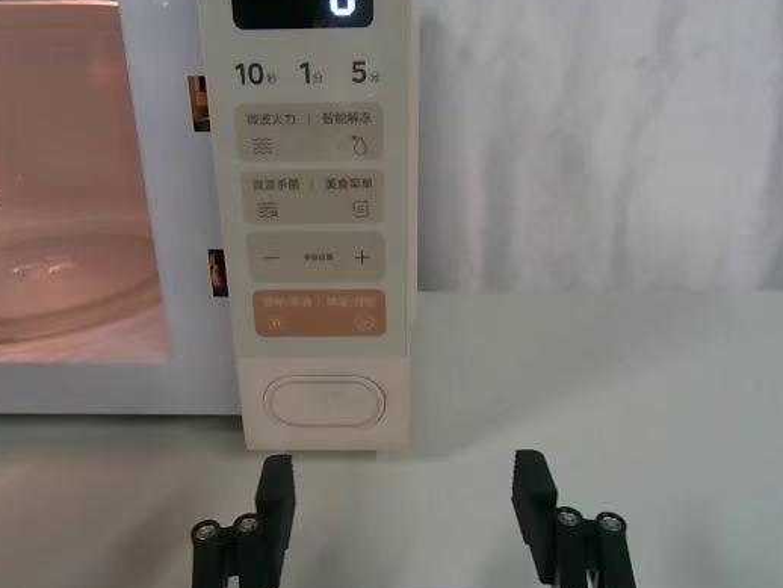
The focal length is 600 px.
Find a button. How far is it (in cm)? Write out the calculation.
Location: (327, 404)
Opposite edges: (265, 401), (384, 401)
Apparent size = 384 − 265 = 119 px
Actual size ≈ 5.7 cm
Distance = focal length × actual size / apparent size = 600 × 5.7 / 119 = 28.7 cm
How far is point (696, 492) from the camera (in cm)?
28.5
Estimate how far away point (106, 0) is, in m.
0.221
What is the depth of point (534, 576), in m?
0.240
